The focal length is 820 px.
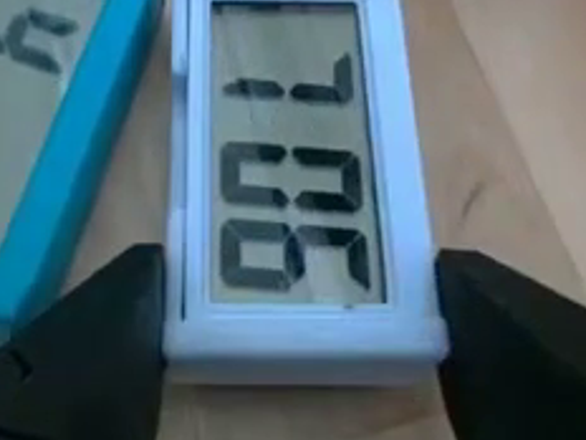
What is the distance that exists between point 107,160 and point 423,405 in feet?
0.187

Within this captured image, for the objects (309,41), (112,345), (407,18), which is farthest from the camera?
(407,18)

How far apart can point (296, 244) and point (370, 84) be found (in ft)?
0.086

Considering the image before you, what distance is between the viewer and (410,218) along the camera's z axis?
4.22 inches

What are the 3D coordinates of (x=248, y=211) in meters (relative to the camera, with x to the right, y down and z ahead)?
(-0.006, -0.001, 0.107)

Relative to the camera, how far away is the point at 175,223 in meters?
0.104

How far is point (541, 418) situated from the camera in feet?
0.262

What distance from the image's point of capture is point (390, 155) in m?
0.110

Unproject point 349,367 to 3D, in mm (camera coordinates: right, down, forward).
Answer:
(7, 18, 103)

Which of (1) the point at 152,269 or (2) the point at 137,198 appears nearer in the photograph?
(1) the point at 152,269

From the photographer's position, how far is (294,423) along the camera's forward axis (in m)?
0.113

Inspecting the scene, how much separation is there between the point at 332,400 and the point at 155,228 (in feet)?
0.114

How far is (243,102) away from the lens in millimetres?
113

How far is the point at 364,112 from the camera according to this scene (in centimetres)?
11.4

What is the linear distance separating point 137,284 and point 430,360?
3.7 cm

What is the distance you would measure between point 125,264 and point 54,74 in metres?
0.033

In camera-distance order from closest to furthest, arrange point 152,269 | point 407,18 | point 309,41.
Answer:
point 152,269
point 309,41
point 407,18

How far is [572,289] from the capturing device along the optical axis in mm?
125

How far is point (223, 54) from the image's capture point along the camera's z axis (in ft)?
0.380

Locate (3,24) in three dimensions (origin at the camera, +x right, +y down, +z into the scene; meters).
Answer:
(-0.043, -0.029, 0.115)

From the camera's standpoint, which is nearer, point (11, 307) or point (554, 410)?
point (554, 410)

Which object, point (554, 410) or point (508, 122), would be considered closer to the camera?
point (554, 410)

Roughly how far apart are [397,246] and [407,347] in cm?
1.3
